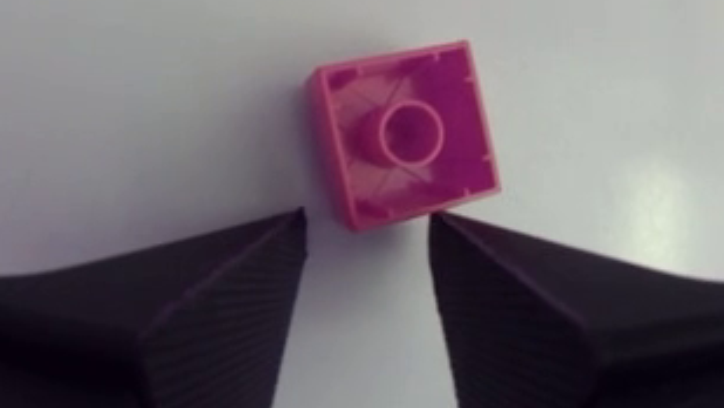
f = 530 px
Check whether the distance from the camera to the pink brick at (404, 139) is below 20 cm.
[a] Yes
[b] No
a

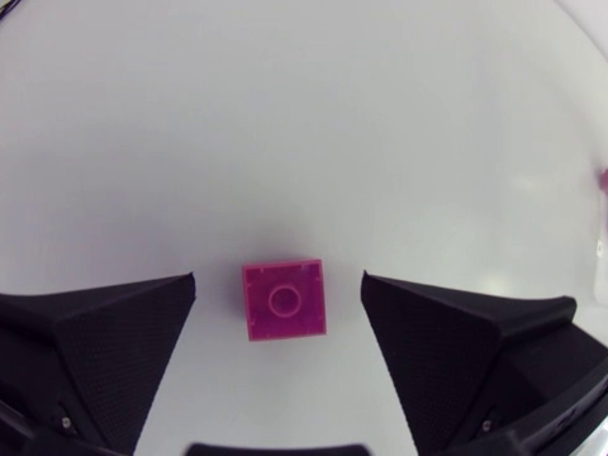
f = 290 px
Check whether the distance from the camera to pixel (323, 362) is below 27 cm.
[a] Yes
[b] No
a

